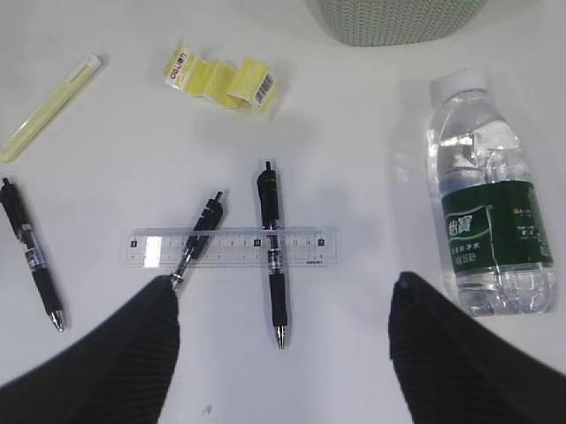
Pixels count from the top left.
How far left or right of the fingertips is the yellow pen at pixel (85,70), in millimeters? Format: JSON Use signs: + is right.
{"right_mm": -175}
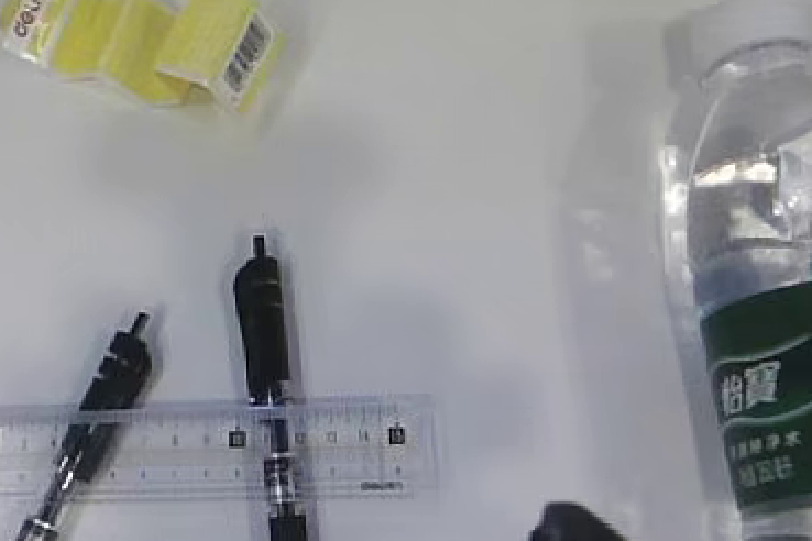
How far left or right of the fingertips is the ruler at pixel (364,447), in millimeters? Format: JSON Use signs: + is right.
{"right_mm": 40}
